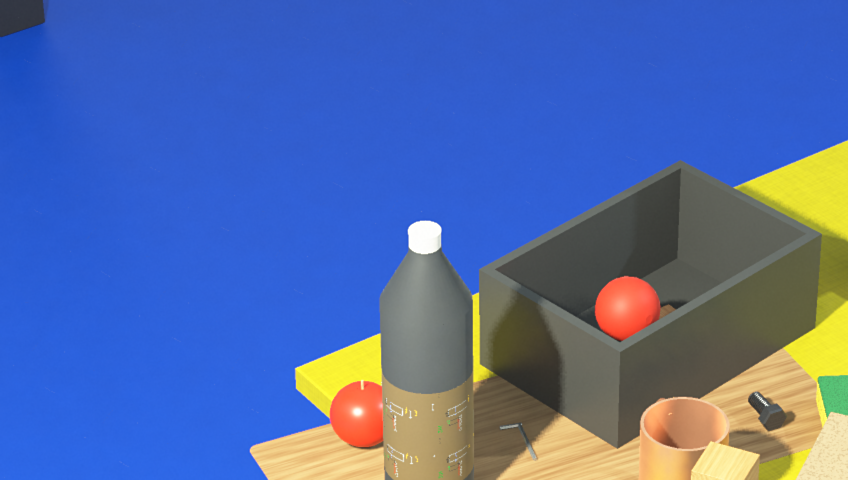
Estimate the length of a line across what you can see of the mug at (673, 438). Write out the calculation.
True size ≈ 8.3 cm
Endpoints: (640, 438), (728, 438)
Apparent size = 728 - 640 = 88 px
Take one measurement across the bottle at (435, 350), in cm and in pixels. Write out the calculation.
True size ≈ 8.6 cm
Endpoints: (381, 351), (472, 350)
Apparent size = sqrt((472 - 381)^2 + (351 - 350)^2) = 91 px
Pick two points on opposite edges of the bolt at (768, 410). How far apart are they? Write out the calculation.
True size ≈ 4.6 cm
Endpoints: (754, 392), (780, 427)
Apparent size = sqrt((780 - 754)^2 + (427 - 392)^2) = 44 px
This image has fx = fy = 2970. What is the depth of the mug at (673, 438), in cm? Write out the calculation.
Depth = focal length * true size / apparent size = 2970 * 8.3 / 88 = 280.1 cm
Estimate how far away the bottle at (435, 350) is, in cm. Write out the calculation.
Depth = focal length * true size / apparent size = 2970 * 8.6 / 91 = 280.7 cm
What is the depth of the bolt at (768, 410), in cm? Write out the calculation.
Depth = focal length * true size / apparent size = 2970 * 4.6 / 44 = 310.5 cm
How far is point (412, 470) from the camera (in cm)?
285.5
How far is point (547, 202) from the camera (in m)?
4.631
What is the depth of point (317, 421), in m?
4.172
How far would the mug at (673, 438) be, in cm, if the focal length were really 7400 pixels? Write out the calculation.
Depth = focal length * true size / apparent size = 7400 * 8.3 / 88 = 698.0 cm
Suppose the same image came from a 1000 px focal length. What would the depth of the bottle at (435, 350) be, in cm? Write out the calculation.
Depth = focal length * true size / apparent size = 1000 * 8.6 / 91 = 94.5 cm
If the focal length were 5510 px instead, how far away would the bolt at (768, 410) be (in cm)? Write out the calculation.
Depth = focal length * true size / apparent size = 5510 * 4.6 / 44 = 576.0 cm
